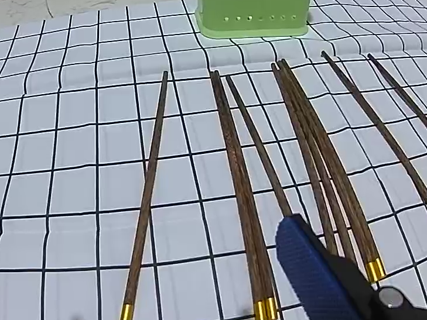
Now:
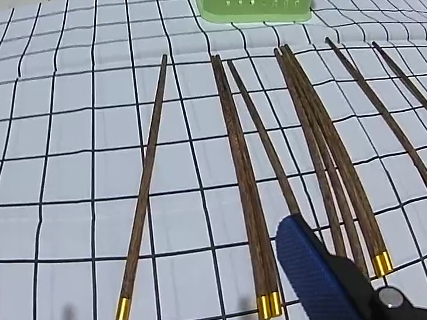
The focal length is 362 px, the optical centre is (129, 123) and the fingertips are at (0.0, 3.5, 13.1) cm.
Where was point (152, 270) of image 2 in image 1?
[154, 278]
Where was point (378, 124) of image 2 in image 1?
[372, 135]
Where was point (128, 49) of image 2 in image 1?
[130, 66]
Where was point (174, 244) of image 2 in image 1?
[175, 253]
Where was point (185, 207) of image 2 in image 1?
[185, 218]
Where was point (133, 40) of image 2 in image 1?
[135, 57]
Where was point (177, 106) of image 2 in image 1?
[177, 121]
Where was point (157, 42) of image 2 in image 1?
[158, 59]
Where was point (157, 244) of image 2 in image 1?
[158, 254]
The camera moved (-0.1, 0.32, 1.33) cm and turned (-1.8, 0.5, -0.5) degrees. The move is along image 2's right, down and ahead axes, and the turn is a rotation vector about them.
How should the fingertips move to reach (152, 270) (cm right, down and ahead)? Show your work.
Match in image 1: (154, 278)
Lens distortion: too large to triangulate
Estimated depth ≈ 21.9 cm
Right of the camera ≈ 1.5 cm
Down from the camera ≈ 9.4 cm
Offset = (right, down, depth) - fingertips = (1.5, 9.4, 21.9) - (0.0, 3.5, 13.1) = (1.5, 5.9, 8.8) cm
Would the fingertips close on that exact spot? no
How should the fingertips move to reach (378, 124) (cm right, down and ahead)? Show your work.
Match in image 1: (372, 135)
Lens distortion: too large to triangulate
Estimated depth ≈ 27.3 cm
Right of the camera ≈ 22.6 cm
Down from the camera ≈ 0.1 cm
Offset = (right, down, depth) - fingertips = (22.6, 0.1, 27.3) - (0.0, 3.5, 13.1) = (22.6, -3.4, 14.2) cm
Would the fingertips close on that exact spot? no
